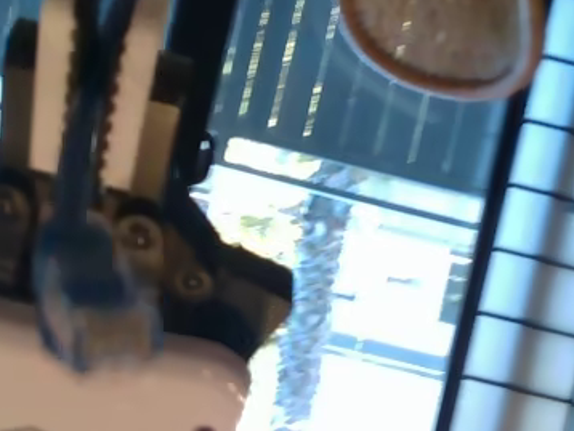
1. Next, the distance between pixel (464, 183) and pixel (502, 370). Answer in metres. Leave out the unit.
0.52
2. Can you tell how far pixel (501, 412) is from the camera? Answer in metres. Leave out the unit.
2.12
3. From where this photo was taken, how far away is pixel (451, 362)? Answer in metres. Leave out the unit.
2.12
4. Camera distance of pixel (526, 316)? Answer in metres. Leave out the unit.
2.13
